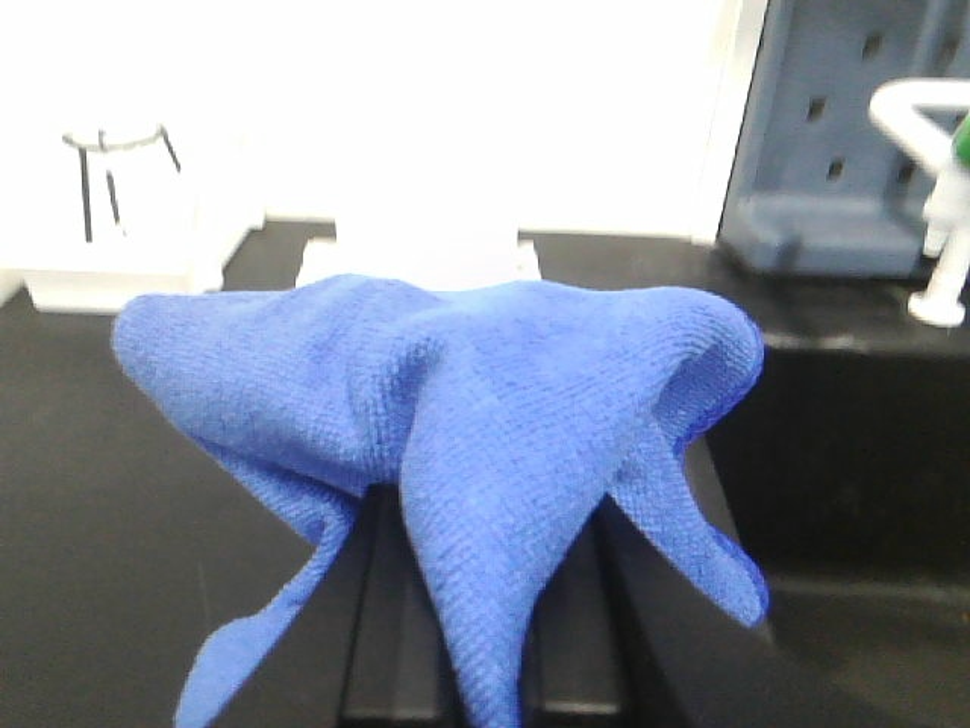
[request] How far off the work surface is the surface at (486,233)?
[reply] 0.051 m
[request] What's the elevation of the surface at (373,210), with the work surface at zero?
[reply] 0.069 m
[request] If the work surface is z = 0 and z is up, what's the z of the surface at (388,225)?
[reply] 0.055 m
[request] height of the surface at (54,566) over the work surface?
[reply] 0.000 m
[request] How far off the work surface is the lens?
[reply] 0.337 m
